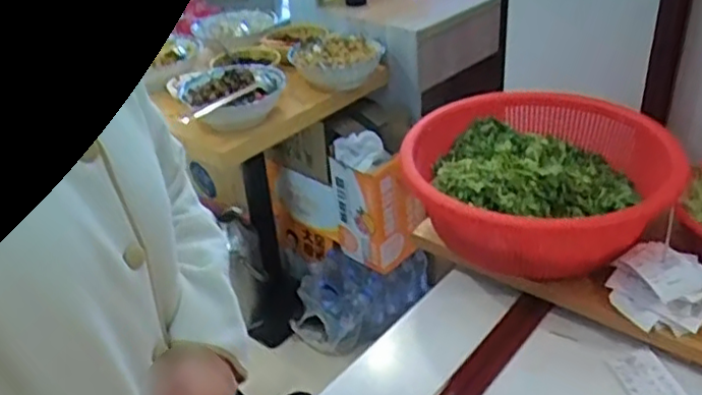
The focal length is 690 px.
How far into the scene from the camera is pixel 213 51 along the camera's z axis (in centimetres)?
147.8

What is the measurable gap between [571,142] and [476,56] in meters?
0.511

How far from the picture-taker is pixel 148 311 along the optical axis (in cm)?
64.9

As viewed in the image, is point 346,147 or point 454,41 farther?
point 346,147

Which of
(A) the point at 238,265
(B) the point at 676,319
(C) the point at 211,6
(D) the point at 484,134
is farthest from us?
(C) the point at 211,6

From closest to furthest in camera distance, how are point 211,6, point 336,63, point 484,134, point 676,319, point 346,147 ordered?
point 676,319 < point 484,134 < point 336,63 < point 346,147 < point 211,6

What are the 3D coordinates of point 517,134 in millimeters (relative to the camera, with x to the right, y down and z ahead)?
(200, -75, 823)

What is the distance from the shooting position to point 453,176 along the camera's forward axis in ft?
2.604

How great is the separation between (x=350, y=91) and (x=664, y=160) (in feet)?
2.278

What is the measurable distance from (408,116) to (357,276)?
17.23 inches

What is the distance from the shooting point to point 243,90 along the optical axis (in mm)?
1284

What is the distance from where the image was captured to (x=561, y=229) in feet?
2.161

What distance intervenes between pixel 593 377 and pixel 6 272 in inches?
21.95

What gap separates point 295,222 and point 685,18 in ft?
3.899

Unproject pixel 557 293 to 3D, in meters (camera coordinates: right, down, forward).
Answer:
(0.226, 0.106, 0.754)

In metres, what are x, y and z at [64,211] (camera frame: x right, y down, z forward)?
(-0.231, 0.011, 0.553)

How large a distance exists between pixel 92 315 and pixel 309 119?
0.886m

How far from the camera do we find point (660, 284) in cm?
68.3

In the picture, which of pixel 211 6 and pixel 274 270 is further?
pixel 211 6

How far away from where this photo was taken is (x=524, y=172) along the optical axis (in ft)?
2.610

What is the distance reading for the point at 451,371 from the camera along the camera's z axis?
2.531ft

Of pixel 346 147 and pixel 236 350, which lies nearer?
pixel 236 350

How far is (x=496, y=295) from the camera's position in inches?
31.58
